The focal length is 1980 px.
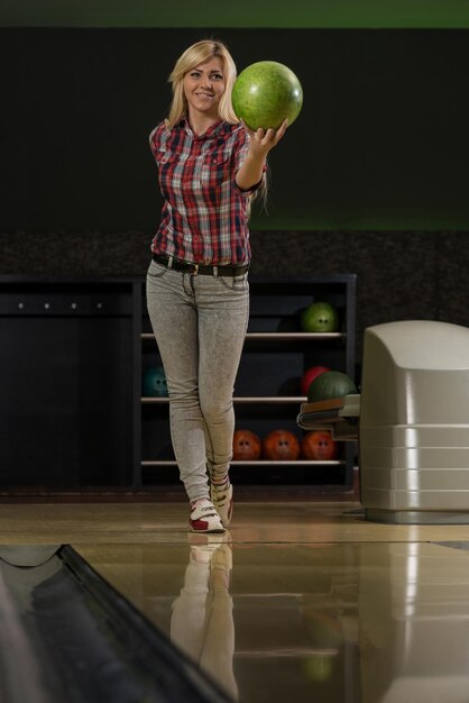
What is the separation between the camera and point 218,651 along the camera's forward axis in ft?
7.08

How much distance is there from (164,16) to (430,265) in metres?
2.37

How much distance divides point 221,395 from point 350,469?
5.82 metres

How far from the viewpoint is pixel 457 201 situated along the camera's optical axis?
1307 centimetres

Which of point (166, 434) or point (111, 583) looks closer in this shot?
point (111, 583)

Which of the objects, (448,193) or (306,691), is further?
(448,193)

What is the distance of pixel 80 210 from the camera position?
12910mm

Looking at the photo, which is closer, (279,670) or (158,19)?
(279,670)

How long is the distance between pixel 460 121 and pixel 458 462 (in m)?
6.80

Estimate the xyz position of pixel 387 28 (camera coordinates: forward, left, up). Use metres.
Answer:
(13.15, -1.02, 2.14)

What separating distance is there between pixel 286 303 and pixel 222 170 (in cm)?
681

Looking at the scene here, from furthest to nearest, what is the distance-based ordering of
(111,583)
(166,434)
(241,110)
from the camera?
(166,434)
(241,110)
(111,583)

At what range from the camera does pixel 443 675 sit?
1.96m

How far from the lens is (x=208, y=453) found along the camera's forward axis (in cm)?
611

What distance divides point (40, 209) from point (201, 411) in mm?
7090

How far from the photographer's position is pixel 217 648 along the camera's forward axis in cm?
220

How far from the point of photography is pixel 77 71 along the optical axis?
12931mm

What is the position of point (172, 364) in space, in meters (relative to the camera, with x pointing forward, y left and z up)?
(5.88, 0.18, -0.04)

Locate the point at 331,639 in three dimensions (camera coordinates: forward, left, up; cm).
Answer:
(236, -12, -34)

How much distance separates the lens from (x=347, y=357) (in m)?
11.8

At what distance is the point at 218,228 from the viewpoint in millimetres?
5766

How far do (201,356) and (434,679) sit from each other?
3.94 meters

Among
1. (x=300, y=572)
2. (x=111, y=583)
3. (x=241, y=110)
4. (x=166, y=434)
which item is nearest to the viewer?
(x=111, y=583)
